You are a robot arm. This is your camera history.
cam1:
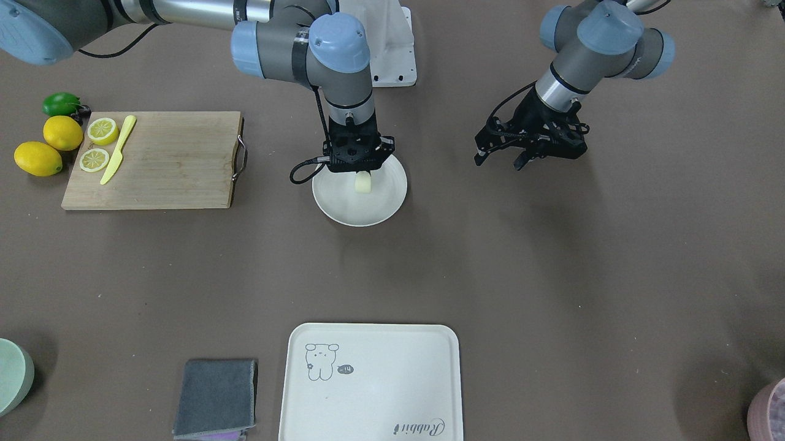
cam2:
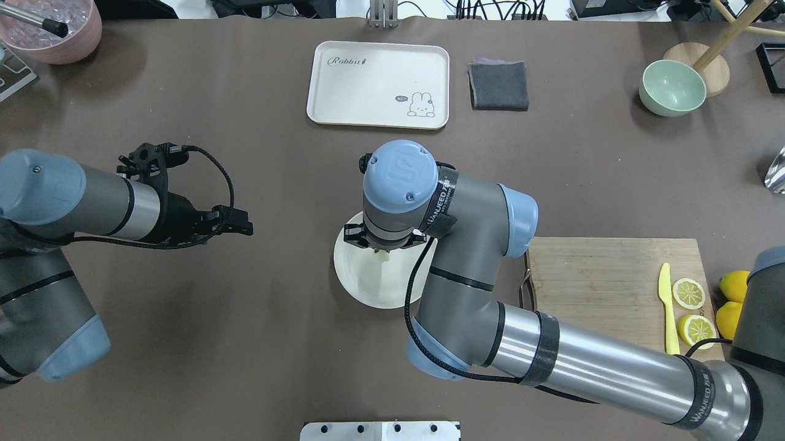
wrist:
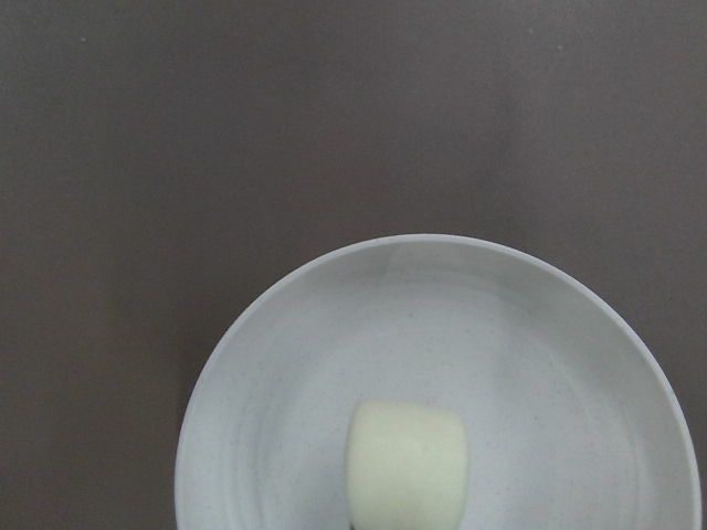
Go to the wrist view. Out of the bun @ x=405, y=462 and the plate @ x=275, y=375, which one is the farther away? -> the plate
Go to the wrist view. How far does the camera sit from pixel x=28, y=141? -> 23.8 cm
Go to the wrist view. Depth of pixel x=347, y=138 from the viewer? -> 22.4 cm
